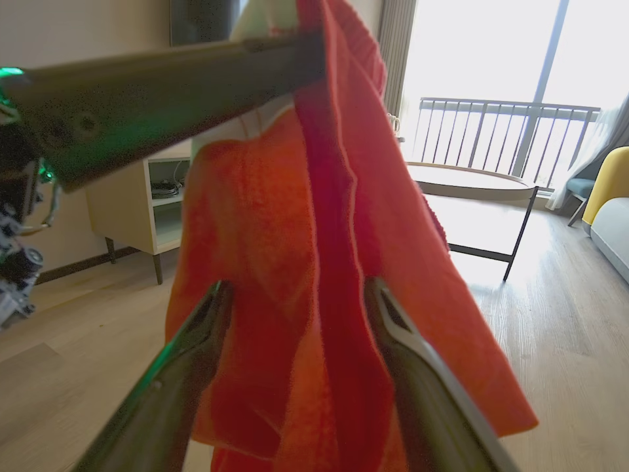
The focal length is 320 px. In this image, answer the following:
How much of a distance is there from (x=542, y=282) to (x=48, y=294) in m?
2.106

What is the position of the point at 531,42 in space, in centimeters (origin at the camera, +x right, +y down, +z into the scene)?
(190.4, -169.4, 286.3)

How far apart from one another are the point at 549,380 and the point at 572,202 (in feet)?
8.233

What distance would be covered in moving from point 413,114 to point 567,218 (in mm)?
1691

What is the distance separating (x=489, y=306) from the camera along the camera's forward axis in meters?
1.302

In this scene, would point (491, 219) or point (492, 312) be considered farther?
point (491, 219)

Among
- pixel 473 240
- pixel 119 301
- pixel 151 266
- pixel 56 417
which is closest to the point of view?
pixel 56 417

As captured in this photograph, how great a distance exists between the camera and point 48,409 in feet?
2.269

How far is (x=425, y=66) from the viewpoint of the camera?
3306 mm

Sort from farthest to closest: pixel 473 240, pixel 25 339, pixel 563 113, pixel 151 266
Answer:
pixel 563 113 → pixel 473 240 → pixel 151 266 → pixel 25 339

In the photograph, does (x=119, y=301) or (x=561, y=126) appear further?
(x=561, y=126)

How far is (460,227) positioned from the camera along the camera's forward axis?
224.0cm

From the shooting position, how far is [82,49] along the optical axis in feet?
3.921

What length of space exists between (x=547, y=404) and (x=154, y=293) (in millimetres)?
1278

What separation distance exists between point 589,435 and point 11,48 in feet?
6.725

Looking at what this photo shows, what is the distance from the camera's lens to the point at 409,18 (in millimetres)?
3053

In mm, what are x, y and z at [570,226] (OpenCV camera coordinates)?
(1934, -72, 2518)

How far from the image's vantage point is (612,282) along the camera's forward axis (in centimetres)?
160.8

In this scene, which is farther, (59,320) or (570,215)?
(570,215)

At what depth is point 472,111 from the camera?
324.1 centimetres

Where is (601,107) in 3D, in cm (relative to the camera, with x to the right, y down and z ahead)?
(241.6, -108.6, 276.8)

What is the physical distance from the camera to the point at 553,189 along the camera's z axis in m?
3.082

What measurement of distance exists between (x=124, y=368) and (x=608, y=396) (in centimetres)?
132.0
